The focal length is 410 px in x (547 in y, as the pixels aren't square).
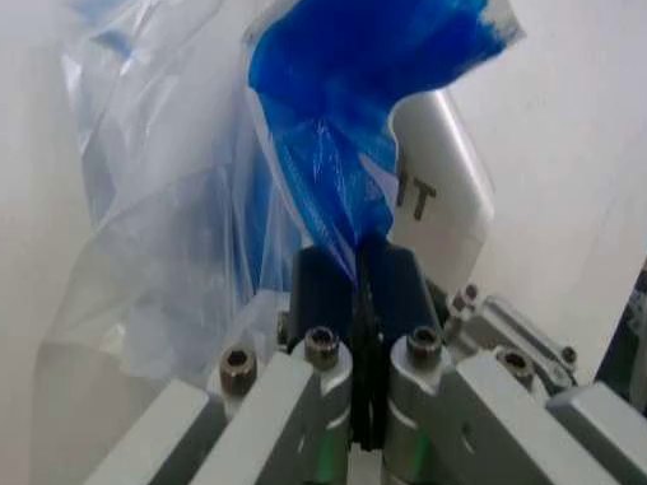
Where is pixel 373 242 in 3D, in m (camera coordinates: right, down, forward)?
(0.014, 0.000, 0.119)

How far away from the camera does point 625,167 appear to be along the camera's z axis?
474 mm

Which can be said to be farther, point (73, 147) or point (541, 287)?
point (541, 287)

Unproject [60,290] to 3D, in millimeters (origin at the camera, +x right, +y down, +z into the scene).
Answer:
(-187, 26, 286)

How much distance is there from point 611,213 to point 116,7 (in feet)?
1.753

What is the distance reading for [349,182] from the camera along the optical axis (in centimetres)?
12.0

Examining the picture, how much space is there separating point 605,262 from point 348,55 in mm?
542

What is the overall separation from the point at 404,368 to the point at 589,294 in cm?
55.7

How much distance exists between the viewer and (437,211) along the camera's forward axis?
33.2cm

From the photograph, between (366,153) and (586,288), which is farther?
(586,288)

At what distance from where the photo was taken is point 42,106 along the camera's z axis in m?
0.244

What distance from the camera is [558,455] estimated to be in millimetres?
62

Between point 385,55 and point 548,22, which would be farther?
point 548,22

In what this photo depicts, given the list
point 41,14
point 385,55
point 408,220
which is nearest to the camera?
point 385,55

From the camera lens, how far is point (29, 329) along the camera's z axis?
0.945 feet

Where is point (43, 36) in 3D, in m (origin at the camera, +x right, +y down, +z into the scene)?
(-0.162, -0.090, 0.232)

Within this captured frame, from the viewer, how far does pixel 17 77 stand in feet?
0.767

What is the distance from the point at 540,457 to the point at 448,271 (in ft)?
0.986

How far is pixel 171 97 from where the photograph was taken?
253 mm

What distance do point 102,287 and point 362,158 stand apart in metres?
0.245

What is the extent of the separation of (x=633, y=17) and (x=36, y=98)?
1.652ft

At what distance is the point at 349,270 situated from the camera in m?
0.114

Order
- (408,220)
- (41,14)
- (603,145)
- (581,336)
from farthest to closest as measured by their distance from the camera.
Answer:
(581,336) → (603,145) → (408,220) → (41,14)
